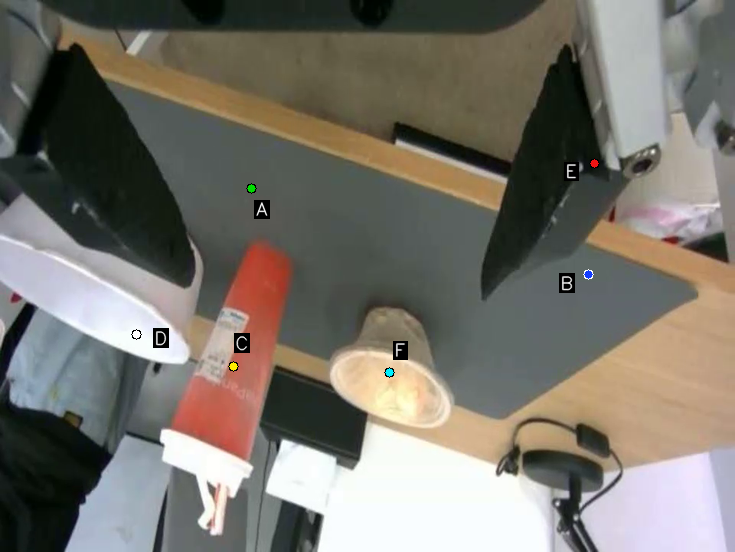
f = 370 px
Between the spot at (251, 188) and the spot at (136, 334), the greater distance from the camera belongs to the spot at (136, 334).
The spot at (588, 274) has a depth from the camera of 12.9 in.
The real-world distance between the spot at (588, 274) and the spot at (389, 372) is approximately 10.8 in.
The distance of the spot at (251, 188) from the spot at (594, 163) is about 12.8 in.
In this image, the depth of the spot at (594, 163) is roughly 3.0 in.
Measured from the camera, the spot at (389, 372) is 20.4 in away.
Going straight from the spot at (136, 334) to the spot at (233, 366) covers 10.3 in.
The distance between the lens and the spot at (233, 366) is 14.1 in.
